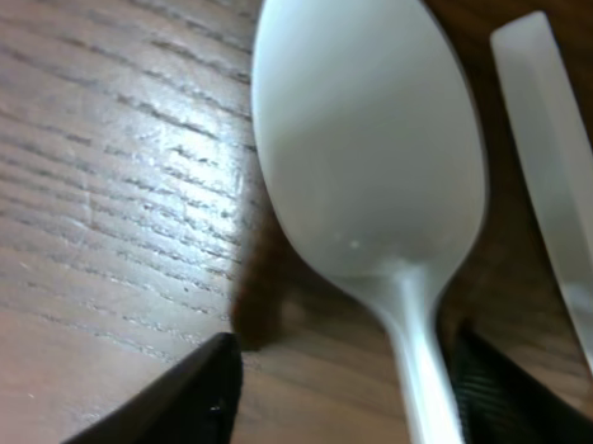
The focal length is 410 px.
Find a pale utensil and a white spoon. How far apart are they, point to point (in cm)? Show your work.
Pale utensil: at (555, 154), depth ≈ 7.0 cm
White spoon: at (370, 137), depth ≈ 6.6 cm
Difference across the image ≈ 3.2 cm
Depth difference = 7.0 - 6.6 = 0.4 cm
Total distance = sqrt(difference across the image^2 + depth difference^2) = sqrt(3.2^2 + 0.4^2) = 3.2 cm
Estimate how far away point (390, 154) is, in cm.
6.7
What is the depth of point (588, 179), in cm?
7.2
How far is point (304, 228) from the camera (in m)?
0.076
